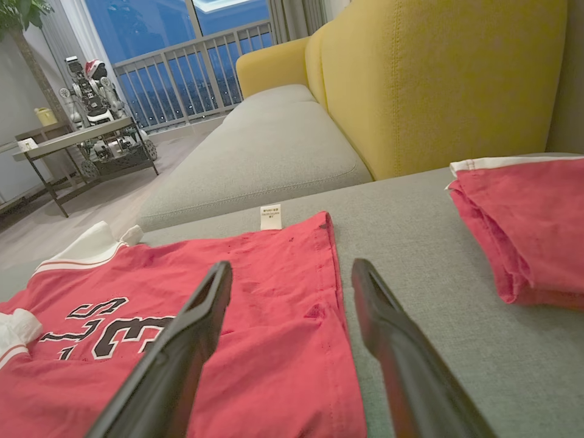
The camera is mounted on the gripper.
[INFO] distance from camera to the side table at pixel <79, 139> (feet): 6
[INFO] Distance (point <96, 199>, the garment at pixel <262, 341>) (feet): 8
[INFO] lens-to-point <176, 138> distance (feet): 13
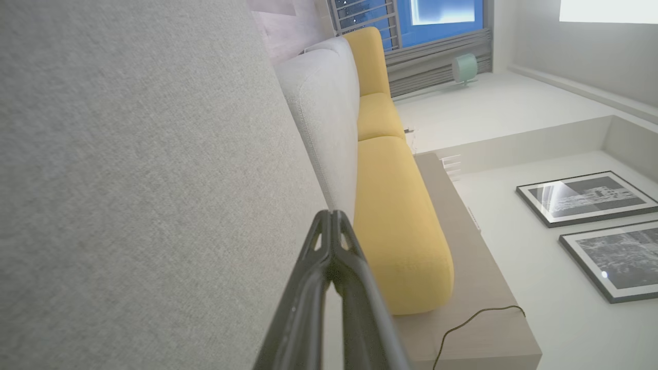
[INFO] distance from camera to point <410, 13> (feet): 11
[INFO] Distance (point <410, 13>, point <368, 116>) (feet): 7
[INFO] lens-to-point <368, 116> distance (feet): 7
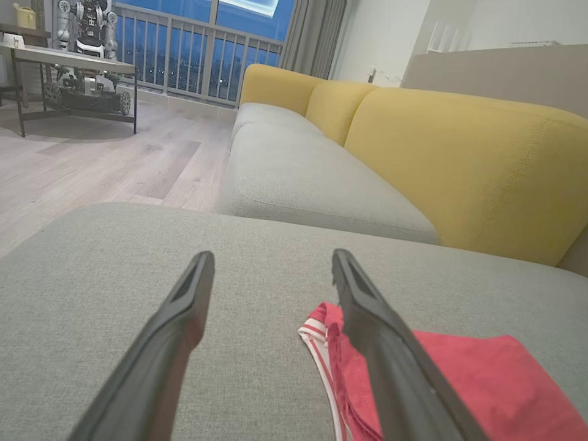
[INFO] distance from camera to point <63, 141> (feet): 5
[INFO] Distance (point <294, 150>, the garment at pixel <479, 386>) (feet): 3
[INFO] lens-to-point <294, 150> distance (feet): 3
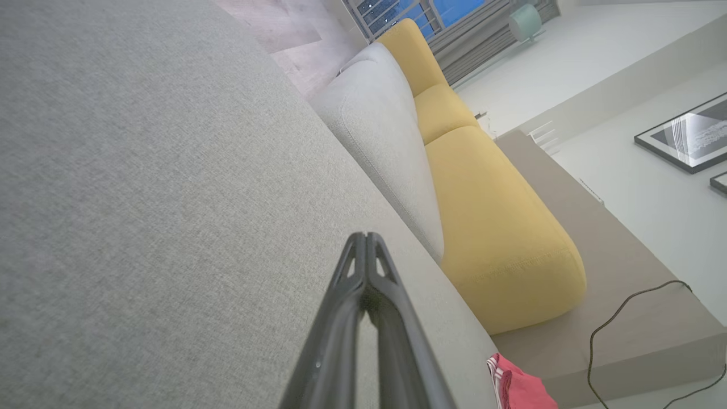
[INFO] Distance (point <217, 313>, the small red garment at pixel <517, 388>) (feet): 2
